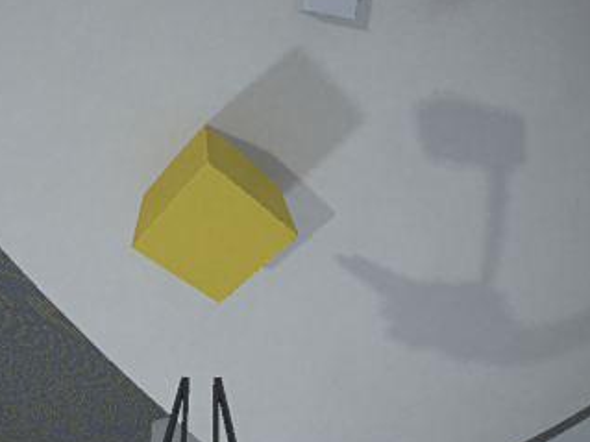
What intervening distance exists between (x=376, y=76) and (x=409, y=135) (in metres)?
0.05

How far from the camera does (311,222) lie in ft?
0.93

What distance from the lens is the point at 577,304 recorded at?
0.42 metres

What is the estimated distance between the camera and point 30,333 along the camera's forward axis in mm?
1364

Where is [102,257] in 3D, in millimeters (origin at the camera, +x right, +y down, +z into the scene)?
(-137, 24, 261)

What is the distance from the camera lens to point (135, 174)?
0.777ft

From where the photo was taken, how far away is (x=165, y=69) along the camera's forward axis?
0.686 ft

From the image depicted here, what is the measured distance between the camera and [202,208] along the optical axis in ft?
0.62

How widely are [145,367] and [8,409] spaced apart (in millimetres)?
2092

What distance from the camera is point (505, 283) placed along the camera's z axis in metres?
0.36

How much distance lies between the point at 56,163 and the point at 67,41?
0.08 meters

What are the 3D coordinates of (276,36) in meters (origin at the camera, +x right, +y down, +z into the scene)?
(-0.005, -0.106, 0.214)

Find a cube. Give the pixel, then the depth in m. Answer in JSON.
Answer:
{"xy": [213, 217], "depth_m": 0.194}

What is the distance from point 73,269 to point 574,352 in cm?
65.1

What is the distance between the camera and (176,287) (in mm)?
288
